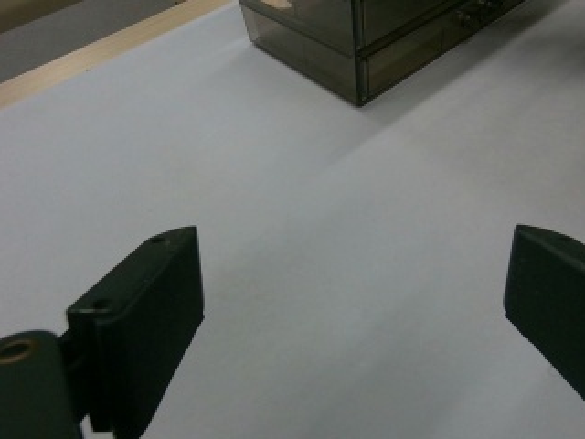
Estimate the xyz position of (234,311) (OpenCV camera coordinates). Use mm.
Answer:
(-27, 43, 189)

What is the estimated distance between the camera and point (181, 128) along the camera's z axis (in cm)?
28.5

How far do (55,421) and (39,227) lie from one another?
23.5 cm

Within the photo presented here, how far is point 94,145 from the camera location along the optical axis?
11.40 inches

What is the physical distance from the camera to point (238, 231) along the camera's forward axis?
0.719 ft

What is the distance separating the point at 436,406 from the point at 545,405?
41 millimetres

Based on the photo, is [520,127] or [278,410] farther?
[520,127]

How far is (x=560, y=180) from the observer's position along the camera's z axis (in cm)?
20.1

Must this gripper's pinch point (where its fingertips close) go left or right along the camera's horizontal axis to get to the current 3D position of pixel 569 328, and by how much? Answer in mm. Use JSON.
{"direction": "right", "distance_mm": 37}

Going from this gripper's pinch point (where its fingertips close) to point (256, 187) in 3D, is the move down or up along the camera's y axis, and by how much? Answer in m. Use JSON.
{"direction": "up", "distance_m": 0.026}

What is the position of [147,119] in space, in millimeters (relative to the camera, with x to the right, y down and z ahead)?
(-106, -73, 299)

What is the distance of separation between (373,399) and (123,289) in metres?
0.119

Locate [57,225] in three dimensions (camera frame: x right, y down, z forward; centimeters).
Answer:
(-13.9, 0.4, 24.6)

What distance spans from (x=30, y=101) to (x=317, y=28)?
9.71 inches

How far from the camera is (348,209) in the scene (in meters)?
0.215

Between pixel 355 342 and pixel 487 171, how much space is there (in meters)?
0.123

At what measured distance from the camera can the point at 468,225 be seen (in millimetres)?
194

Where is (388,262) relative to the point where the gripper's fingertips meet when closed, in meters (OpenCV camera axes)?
(0.028, 0.013, 0.078)

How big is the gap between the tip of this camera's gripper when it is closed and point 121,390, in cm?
6.8

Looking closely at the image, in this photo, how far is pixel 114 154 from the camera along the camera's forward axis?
0.280m

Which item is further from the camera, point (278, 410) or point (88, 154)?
point (88, 154)

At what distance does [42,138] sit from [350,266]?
0.253 m

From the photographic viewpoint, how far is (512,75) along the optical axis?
260 millimetres

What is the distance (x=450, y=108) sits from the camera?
9.87 inches

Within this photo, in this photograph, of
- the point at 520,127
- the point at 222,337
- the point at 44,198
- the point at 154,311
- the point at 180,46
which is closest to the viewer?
the point at 154,311

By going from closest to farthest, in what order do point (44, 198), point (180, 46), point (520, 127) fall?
point (520, 127)
point (44, 198)
point (180, 46)

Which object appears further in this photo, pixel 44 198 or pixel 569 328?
pixel 44 198
